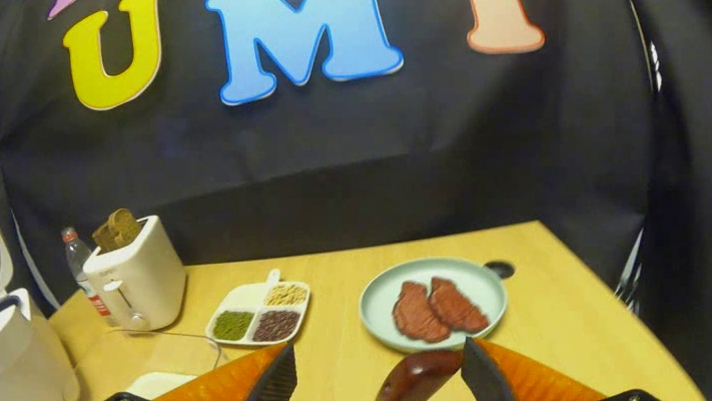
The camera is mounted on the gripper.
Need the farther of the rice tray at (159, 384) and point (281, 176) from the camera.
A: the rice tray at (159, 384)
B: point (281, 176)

B

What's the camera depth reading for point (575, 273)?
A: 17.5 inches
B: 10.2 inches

A

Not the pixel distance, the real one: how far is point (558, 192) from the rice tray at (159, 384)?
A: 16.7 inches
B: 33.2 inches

B

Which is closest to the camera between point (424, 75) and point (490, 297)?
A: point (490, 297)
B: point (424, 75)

A

